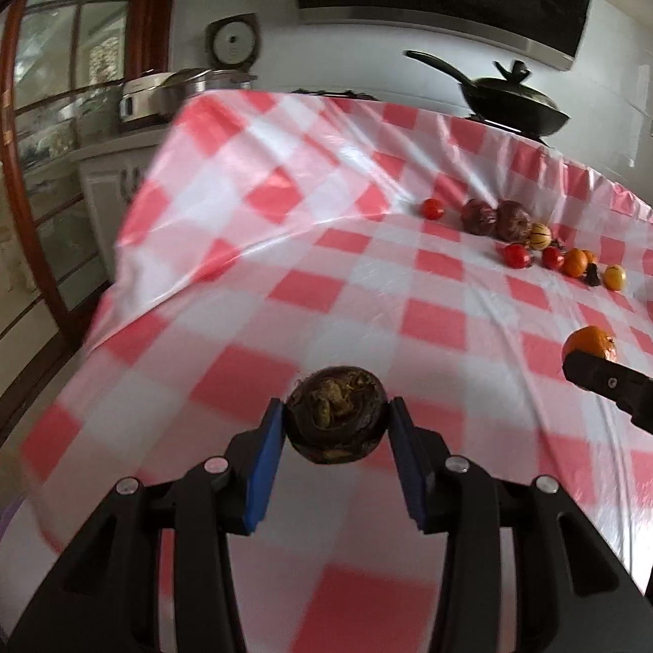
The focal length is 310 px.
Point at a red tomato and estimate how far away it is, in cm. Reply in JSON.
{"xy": [433, 209], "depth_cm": 42.4}
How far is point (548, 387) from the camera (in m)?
0.204
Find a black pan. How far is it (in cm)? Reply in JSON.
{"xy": [508, 103], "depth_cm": 46.4}
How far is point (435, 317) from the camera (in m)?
0.255
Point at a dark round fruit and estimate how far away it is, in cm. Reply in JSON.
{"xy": [335, 416], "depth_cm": 10.8}
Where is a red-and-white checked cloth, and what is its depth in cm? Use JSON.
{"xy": [277, 248], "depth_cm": 32.1}
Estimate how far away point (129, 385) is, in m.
0.174
